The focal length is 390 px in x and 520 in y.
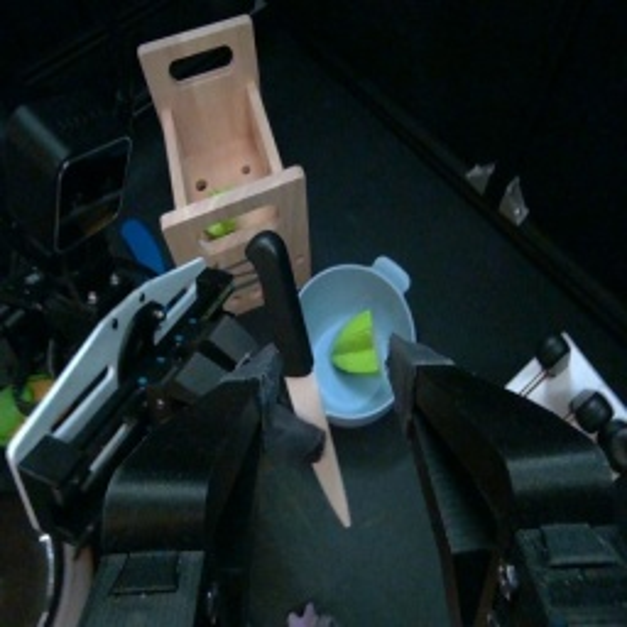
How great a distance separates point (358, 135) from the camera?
551mm

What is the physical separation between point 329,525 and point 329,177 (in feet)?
1.087

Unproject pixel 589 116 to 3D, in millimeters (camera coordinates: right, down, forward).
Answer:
(254, -136, 354)

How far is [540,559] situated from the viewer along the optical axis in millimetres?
69

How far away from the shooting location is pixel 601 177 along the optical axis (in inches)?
14.58

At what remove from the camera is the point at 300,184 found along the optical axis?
340 mm

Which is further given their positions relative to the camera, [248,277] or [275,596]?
[248,277]

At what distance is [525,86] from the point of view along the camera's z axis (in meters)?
0.386

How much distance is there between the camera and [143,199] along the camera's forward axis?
51.7 centimetres

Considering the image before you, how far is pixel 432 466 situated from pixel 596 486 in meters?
0.048

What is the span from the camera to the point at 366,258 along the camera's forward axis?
1.524 feet

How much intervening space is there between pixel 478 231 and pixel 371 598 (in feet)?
1.104

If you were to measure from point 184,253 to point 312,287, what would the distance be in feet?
0.409

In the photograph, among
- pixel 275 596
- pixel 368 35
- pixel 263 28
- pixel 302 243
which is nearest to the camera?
pixel 275 596

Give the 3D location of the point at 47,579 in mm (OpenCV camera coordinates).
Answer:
(-193, 145, 274)

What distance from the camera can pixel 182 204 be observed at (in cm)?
39.8

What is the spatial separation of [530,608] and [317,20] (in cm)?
63.6

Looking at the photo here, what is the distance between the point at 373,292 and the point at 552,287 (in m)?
0.217

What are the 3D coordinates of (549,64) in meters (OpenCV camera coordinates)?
(0.220, -0.174, 0.358)

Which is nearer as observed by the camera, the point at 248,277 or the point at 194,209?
the point at 194,209

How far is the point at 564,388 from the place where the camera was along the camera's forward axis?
10.11 inches

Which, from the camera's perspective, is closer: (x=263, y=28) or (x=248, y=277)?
(x=248, y=277)

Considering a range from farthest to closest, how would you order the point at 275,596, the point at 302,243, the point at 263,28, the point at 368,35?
the point at 263,28
the point at 368,35
the point at 302,243
the point at 275,596
